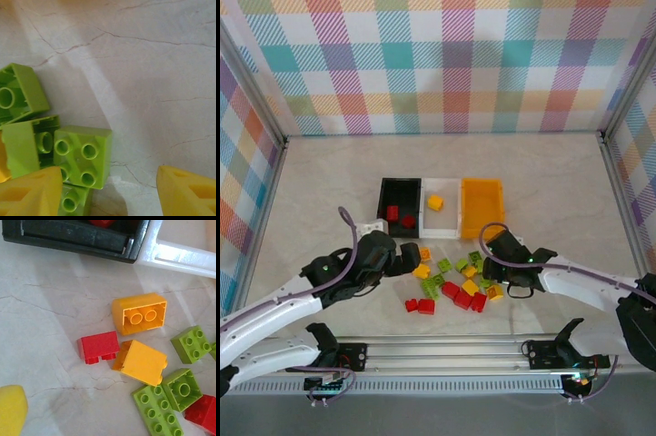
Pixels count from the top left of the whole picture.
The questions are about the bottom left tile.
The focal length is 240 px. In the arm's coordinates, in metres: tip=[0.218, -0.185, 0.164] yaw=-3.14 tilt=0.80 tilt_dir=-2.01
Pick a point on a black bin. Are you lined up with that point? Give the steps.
Black bin: pixel (67, 232)
Going straight down, the gripper lands at: (79, 381)
Gap right in the picture ≈ -0.025 m
Gap up in the picture ≈ 0.128 m
Picture right, in the arm's axes = (cos(yaw), sin(yaw)) = (cos(-3.14), sin(-3.14)) = (-1.000, -0.002)
Picture up, in the arm's axes = (-sin(yaw), cos(yaw)) = (0.002, -1.000)
Move = gap right · picture right + gap up · picture up = -0.025 · (-1.000, -0.002) + 0.128 · (0.002, -1.000) = (0.025, -0.128) m
Goal = tip + move = (0.218, -0.185) + (0.025, -0.128) = (0.243, -0.313) m
Distance to move = √(0.025² + (-0.128)²) = 0.130 m
Lined up (within 0.02 m)? 0.130 ≥ 0.02, so no
